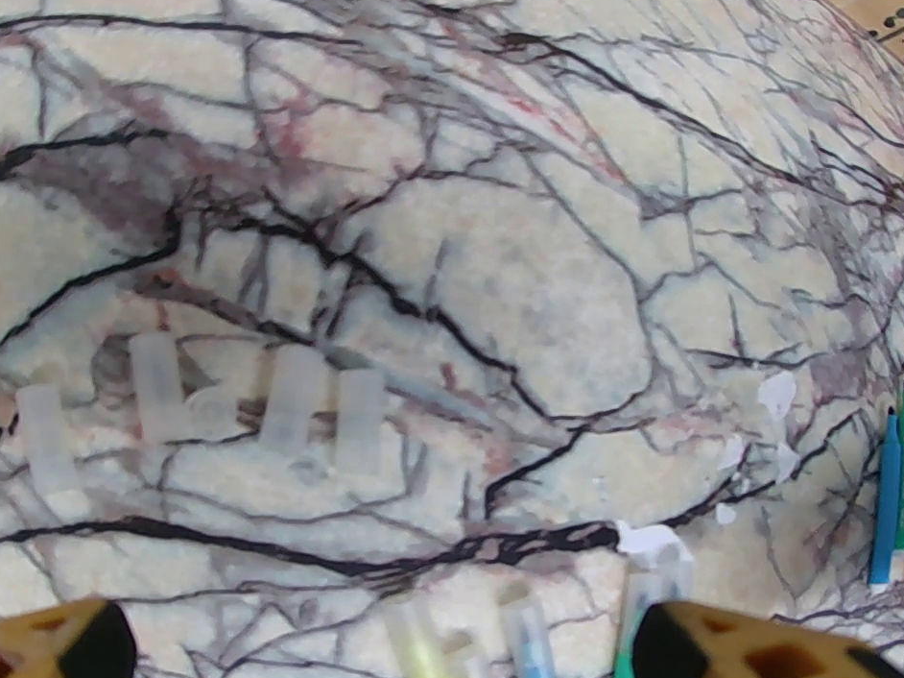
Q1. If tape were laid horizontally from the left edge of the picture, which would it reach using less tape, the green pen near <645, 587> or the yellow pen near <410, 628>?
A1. The yellow pen.

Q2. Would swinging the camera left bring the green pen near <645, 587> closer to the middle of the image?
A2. No.

